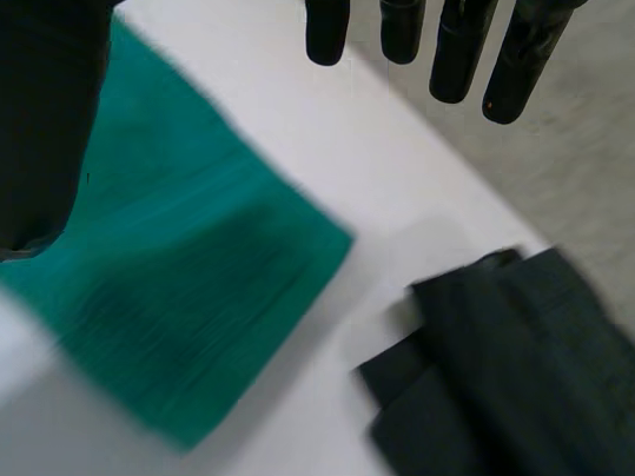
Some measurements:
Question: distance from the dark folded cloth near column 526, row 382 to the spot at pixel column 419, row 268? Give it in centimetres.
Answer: 15.0 cm

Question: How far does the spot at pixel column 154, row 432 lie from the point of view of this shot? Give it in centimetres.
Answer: 19.3 cm

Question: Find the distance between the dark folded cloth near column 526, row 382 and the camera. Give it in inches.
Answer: 10.3 in

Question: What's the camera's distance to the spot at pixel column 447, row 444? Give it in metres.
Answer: 0.249 m

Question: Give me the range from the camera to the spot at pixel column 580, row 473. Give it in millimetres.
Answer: 251 mm

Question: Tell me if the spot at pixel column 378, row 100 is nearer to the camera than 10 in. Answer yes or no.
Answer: no

